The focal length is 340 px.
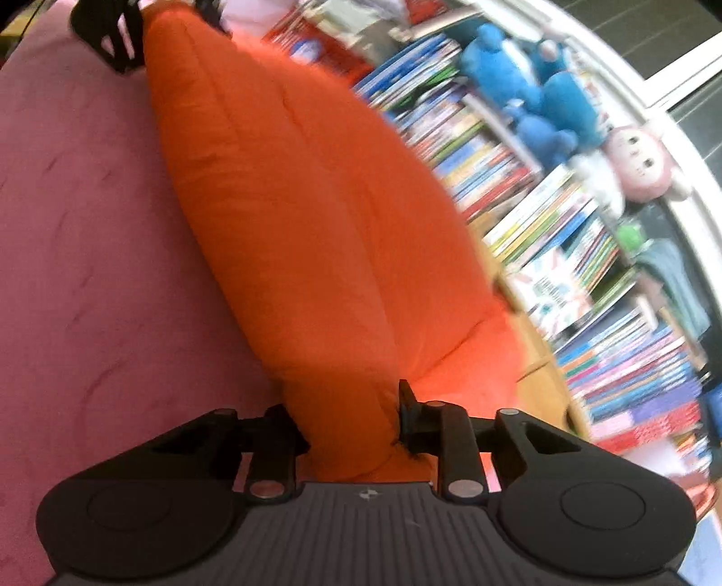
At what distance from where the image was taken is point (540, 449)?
0.07 meters

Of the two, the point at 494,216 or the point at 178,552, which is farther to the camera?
the point at 494,216

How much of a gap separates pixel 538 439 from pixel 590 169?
608 millimetres

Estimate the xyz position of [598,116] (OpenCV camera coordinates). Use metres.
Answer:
(0.389, -0.331, 0.405)

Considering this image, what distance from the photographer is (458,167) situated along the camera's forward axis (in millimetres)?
555

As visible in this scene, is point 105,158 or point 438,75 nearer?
point 105,158

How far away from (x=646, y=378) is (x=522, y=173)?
1.318 ft

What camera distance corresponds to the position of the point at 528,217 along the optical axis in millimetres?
528

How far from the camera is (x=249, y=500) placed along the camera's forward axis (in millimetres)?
53

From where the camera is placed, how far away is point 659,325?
1.325 ft

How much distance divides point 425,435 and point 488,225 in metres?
0.53

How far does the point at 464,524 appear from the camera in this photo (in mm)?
47

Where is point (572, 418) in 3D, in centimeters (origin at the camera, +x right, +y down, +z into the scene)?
(32.8, 17.2, 45.7)

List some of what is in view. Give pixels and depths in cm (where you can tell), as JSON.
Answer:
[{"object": "pink bedspread", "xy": [76, 225]}, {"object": "packed bookshelf", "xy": [563, 248]}, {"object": "blue plush toy", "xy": [533, 90], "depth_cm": 45.4}, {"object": "orange garment", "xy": [280, 216]}, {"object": "pink-hooded doll", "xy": [640, 162], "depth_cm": 41.9}]

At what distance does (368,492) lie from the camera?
0.06 meters

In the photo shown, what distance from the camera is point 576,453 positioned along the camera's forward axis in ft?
0.20

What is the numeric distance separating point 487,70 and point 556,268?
375 millimetres

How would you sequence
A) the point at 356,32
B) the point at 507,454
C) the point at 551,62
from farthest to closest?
1. the point at 356,32
2. the point at 551,62
3. the point at 507,454
